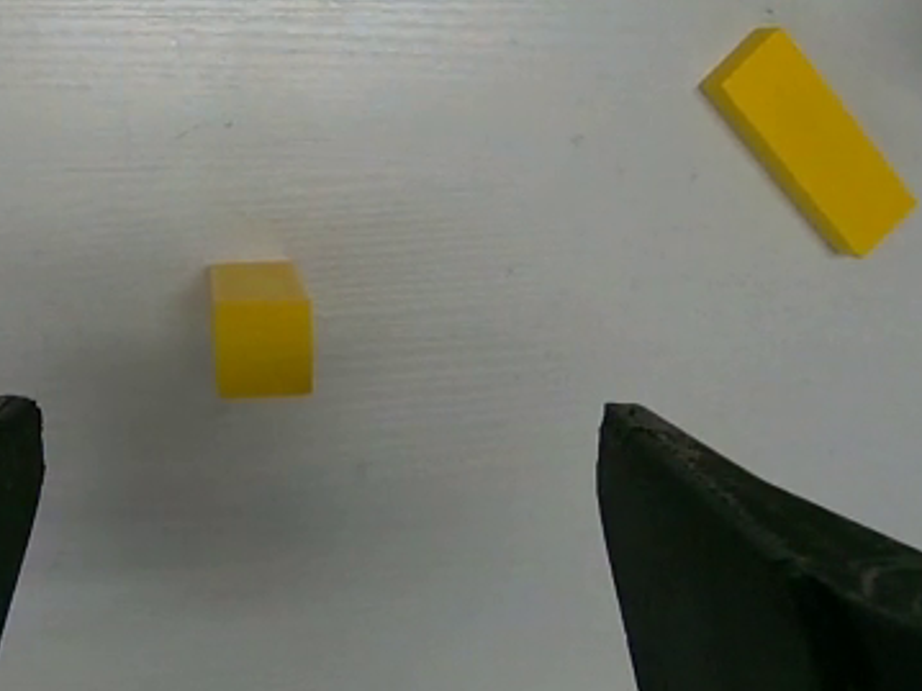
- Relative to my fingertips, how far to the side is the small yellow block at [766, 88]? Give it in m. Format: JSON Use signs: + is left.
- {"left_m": -0.127}
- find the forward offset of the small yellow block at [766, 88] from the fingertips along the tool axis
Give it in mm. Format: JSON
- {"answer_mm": 158}
